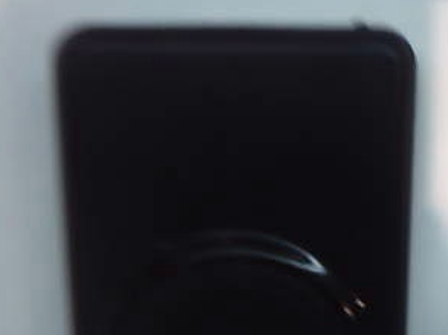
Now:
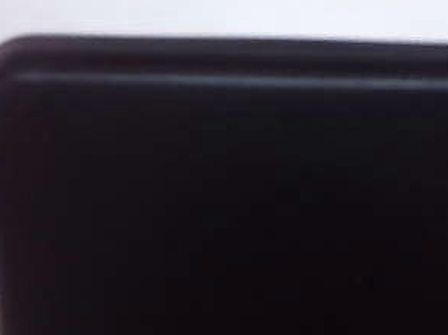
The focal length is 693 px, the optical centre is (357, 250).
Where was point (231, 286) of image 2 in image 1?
[202, 159]
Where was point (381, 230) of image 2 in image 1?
[285, 124]
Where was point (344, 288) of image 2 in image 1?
[266, 159]
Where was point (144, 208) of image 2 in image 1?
[151, 114]
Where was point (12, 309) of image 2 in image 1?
[76, 175]
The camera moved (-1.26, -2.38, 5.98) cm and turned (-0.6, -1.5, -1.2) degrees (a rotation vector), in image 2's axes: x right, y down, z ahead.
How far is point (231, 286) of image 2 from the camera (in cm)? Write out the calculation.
Match in image 1: (202, 159)
Lens distortion: small
With the camera's turn undone = (202, 159) rotated by (0.6, 1.5, 1.2) degrees = (223, 149)
Parallax in y = 149 - 286 = -137 px
Pixels from centre = 149 - 250 = -101 px
Depth = (focal length * move down - pixels from centre * move ahead) / parallax = (693 * (-2.38) - (-101) * 5.98) / (-137) = (-1649.34 - (-603.98)) / (-137) = -1045.36 / (-137) = 7.6 cm
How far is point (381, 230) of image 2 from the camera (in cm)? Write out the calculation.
Match in image 1: (285, 124)
Lens distortion: small
With the camera's turn undone = (285, 124) rotated by (0.6, 1.5, 1.2) degrees = (306, 115)
Parallax in y = 115 - 230 = -115 px
Pixels from centre = 115 - 250 = -135 px
Depth = (focal length * move down - pixels from centre * move ahead) / parallax = (693 * (-2.38) - (-135) * 5.98) / (-115) = (-1649.34 - (-807.3)) / (-115) = -842.04 / (-115) = 7.3 cm
